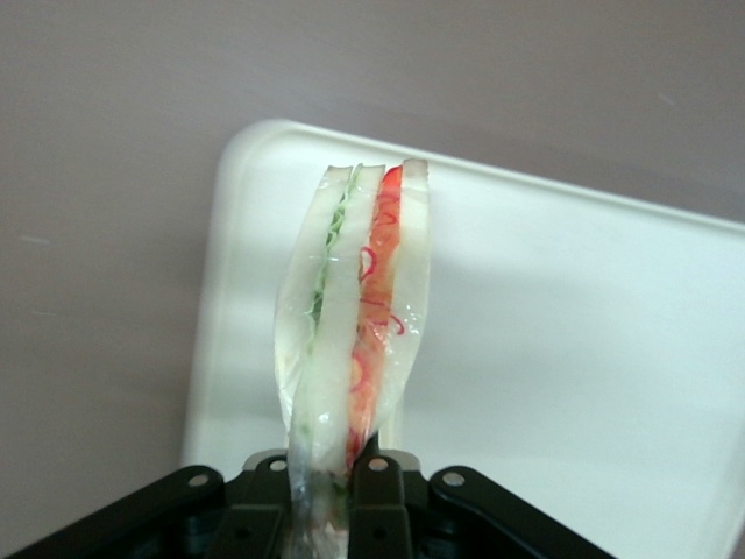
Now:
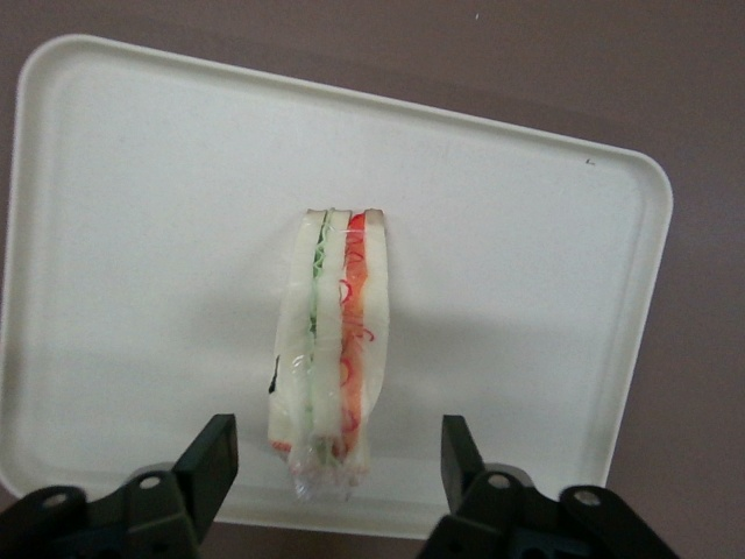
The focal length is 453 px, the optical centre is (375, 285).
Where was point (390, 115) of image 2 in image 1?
[576, 199]
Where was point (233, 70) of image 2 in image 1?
[432, 154]
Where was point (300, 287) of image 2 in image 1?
moved
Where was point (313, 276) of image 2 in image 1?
moved
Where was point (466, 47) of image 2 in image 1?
[658, 131]
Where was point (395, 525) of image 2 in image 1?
out of view
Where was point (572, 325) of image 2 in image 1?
[722, 400]
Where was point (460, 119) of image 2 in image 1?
[645, 205]
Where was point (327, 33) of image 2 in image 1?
[523, 115]
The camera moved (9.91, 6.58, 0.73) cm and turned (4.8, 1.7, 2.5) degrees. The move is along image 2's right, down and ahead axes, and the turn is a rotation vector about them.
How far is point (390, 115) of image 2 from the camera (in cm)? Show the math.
Match in image 1: (576, 199)
Lens distortion: small
Without the rotation = (576, 199) rotated by (-4.8, -1.7, -2.5) degrees = (555, 230)
Disparity in x = 555 - 390 = 165 px
Pixels from centre = 555 - 375 = 180 px
Depth = (focal length * move right - pixels from centre * move ahead) / disparity = (453 * 9.91 - 180 * 0.73) / 165 = (4489.23 - 131.4) / 165 = 4357.83 / 165 = 26.4 cm
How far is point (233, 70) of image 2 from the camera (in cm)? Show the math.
Match in image 1: (432, 154)
Lens distortion: small
Without the rotation = (432, 154) rotated by (-4.8, -1.7, -2.5) degrees = (413, 193)
Disparity in x = 413 - 233 = 180 px
Pixels from centre = 413 - 375 = 38 px
Depth = (focal length * move right - pixels from centre * move ahead) / disparity = (453 * 9.91 - 38 * 0.73) / 180 = (4489.23 - 27.74) / 180 = 4461.49 / 180 = 24.8 cm
